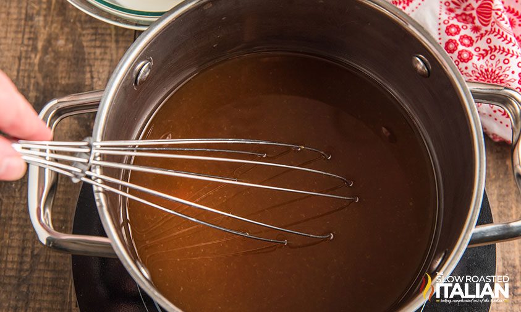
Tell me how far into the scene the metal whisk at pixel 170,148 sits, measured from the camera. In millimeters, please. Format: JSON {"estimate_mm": 421}
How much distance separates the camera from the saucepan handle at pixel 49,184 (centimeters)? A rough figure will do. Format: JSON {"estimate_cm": 42}
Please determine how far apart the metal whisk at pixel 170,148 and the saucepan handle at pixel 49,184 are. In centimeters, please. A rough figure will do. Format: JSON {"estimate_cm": 7}
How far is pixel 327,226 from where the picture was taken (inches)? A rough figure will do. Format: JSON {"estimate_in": 19}
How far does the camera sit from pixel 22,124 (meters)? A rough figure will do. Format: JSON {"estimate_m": 0.40}
